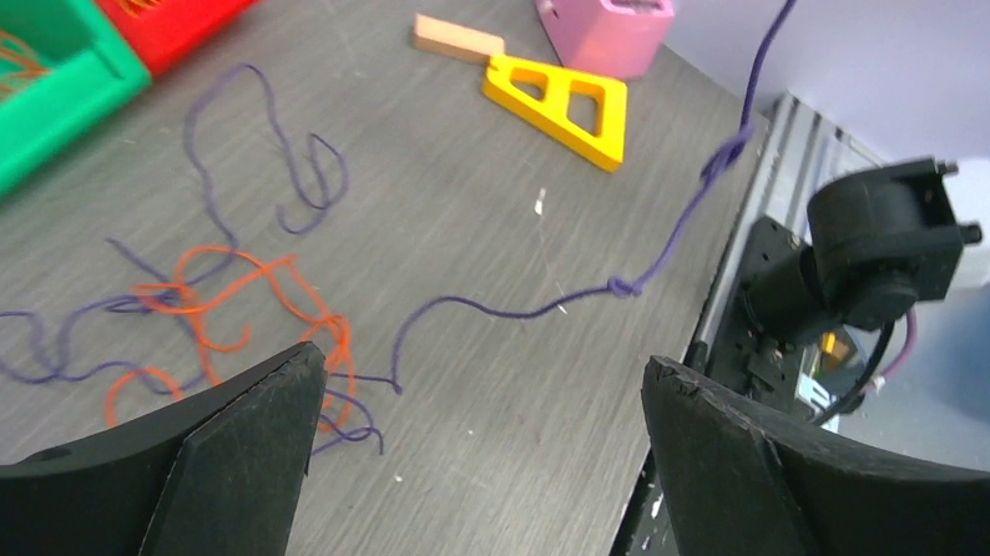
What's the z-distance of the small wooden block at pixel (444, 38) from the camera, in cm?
about 43.9 centimeters
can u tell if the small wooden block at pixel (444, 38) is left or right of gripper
left
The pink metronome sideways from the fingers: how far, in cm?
right 10.0 centimeters
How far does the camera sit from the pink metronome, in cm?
about 45.8 centimeters
